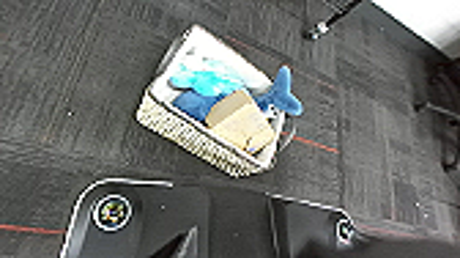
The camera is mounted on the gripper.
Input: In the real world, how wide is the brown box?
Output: around 118 millimetres
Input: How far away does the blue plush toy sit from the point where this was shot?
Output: around 739 millimetres
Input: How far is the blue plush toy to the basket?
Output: around 313 millimetres
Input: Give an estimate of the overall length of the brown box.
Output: around 196 millimetres
